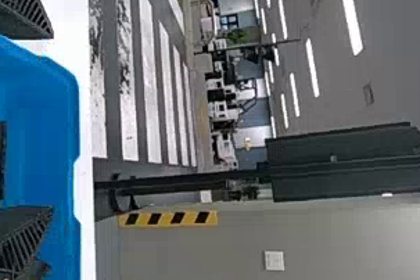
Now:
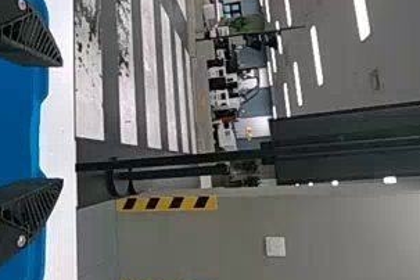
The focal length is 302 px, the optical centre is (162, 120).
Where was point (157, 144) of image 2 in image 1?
[157, 158]
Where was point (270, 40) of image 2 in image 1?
[267, 54]
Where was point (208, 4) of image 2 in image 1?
[205, 18]
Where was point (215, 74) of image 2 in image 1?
[213, 85]
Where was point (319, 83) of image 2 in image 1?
[315, 95]
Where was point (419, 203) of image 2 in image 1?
[411, 216]
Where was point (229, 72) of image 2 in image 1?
[227, 84]
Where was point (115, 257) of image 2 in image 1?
[119, 272]
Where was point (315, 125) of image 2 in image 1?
[308, 145]
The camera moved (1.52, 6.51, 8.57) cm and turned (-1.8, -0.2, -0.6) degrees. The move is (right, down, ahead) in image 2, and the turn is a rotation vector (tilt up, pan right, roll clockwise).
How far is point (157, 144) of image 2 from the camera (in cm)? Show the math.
In image 1: (157, 158)
Lens distortion: small
With the camera's turn undone = (157, 158) rotated by (1.8, 0.2, 0.6) degrees = (158, 148)
Parallax in y = 148 - 144 = 4 px, too small to triangulate
Depth by eye ~ 365.1 cm
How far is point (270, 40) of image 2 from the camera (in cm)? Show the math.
In image 1: (267, 54)
Lens distortion: small
With the camera's turn undone = (267, 54) rotated by (1.8, 0.2, 0.6) degrees = (270, 45)
Parallax in y = 45 - 40 = 5 px, too small to triangulate
Depth by eye ~ 670.8 cm
